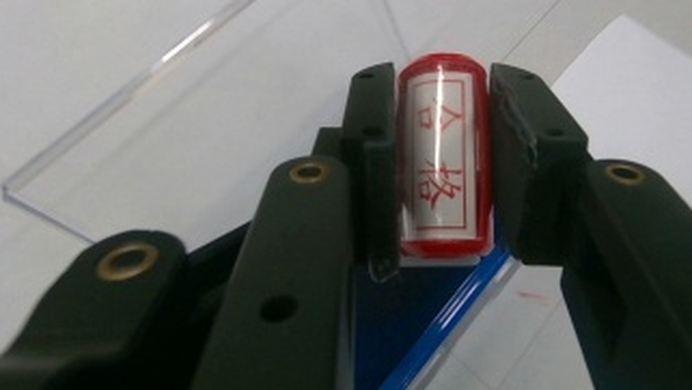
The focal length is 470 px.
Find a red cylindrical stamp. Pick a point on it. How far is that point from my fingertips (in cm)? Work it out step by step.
Where the fingertips would meet: pixel (430, 128), depth ≈ 10.8 cm
Red cylindrical stamp: pixel (445, 154), depth ≈ 10.4 cm
Ahead = object depth - fingertip depth = 10.4 - 10.8 = -0.4 cm
Right of the fingertips ≈ 0.3 cm
Down from the fingertips ≈ 0.6 cm
Total distance = sqrt(ahead^2 + right^2 + down^2) = sqrt((-0.4)^2 + 0.3^2 + 0.6^2) = 0.8 cm
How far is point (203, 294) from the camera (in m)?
0.07
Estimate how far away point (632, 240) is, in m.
0.06
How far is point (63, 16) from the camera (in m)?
0.26
